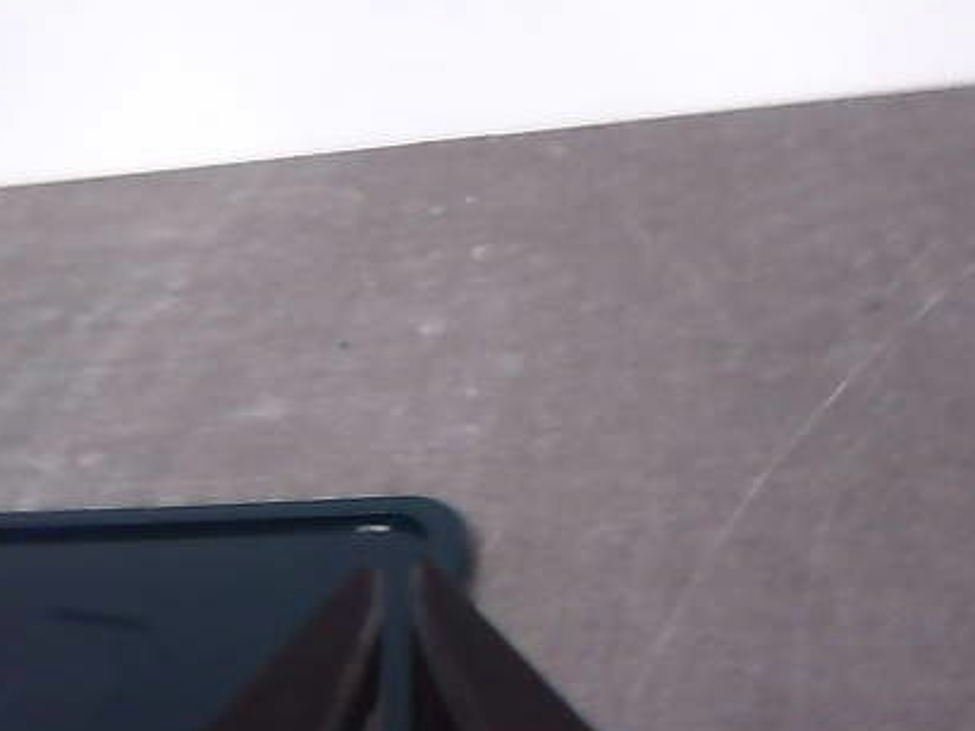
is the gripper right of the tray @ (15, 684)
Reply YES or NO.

YES

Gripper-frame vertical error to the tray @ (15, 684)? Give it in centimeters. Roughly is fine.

14 centimeters down

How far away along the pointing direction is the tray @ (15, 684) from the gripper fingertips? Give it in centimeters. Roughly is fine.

16 centimeters

